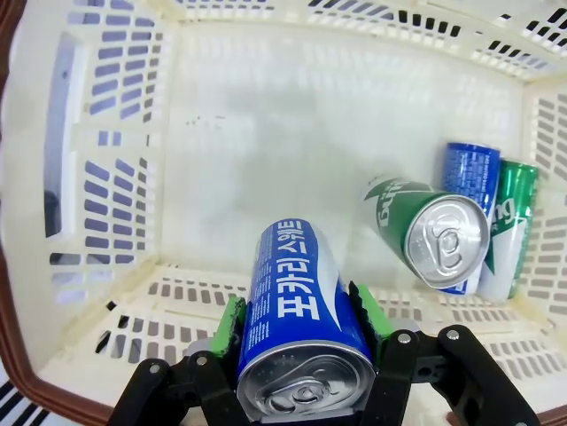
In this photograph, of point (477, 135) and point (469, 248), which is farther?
point (477, 135)

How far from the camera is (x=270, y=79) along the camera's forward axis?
26.7 centimetres

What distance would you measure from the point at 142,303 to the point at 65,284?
74 mm

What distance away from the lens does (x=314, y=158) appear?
27.9cm

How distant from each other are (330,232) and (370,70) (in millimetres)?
153

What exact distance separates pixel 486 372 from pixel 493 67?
298 millimetres

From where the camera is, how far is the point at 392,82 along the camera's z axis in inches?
10.35

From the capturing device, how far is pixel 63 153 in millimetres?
142

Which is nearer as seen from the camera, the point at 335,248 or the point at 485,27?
the point at 485,27

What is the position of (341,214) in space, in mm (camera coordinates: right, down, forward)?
(52, -5, 288)

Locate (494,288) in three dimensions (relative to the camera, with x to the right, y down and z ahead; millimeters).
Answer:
(195, 64, 248)

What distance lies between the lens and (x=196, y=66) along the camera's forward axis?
266mm

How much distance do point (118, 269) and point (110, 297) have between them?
0.077 ft

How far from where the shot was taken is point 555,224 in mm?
214

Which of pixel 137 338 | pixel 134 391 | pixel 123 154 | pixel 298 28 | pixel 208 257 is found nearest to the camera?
pixel 134 391

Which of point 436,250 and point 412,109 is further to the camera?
point 412,109

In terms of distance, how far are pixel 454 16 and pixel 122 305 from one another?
32.0cm

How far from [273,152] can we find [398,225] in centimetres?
14.5

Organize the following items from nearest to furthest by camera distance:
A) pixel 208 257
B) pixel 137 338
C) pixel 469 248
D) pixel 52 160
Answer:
1. pixel 52 160
2. pixel 469 248
3. pixel 137 338
4. pixel 208 257

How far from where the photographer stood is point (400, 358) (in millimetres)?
90

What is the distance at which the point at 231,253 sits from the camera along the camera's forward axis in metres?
0.298

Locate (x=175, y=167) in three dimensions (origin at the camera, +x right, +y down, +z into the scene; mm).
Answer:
(-101, -48, 285)

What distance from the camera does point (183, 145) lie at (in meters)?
0.281
